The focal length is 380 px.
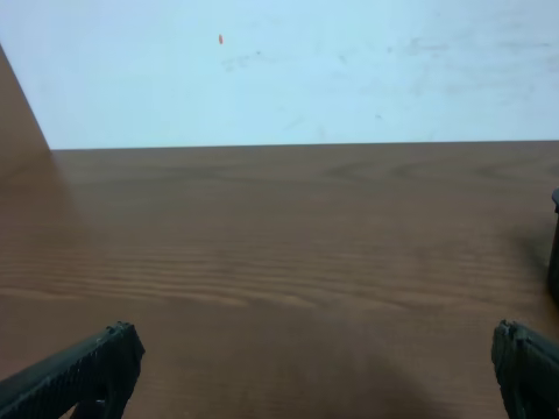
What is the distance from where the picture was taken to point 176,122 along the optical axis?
0.635 m

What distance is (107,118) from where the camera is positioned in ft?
2.143

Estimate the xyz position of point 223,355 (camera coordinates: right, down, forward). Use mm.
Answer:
(-43, 112, 294)

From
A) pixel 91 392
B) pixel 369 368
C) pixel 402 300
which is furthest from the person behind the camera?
pixel 402 300

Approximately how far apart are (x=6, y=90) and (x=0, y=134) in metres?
0.072

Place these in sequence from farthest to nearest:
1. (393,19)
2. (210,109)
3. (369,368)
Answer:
(210,109), (393,19), (369,368)

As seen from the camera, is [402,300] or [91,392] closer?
[91,392]

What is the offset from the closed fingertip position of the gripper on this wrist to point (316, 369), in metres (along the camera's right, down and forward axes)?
(0.019, 0.083, 0.178)

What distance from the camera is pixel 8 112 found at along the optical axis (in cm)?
63.2

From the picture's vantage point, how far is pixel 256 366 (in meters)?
0.282

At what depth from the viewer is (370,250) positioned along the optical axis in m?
0.378

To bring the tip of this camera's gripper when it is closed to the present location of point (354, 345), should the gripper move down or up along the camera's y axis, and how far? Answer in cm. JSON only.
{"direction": "down", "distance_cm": 7.1}

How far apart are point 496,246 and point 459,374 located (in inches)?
6.34

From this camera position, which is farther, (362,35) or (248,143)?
(248,143)

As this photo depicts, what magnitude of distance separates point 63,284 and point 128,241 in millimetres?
76

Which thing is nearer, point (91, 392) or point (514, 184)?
point (91, 392)

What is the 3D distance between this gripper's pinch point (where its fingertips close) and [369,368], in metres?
0.200

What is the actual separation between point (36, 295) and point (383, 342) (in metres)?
0.324

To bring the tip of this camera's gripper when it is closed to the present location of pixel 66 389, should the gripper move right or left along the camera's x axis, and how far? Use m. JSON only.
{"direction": "left", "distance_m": 0.047}

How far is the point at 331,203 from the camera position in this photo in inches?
18.12

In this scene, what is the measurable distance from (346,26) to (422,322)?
1.318 ft

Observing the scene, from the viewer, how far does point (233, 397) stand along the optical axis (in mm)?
263

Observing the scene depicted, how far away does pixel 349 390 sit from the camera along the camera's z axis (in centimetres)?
25.7

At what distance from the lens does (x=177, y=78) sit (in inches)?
23.35

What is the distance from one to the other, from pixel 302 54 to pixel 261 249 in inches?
11.89

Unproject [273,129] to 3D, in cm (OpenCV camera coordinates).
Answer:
(-0.9, -12.8, 61.1)

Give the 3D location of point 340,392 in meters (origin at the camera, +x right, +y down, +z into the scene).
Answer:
(0.042, 0.126, 0.256)
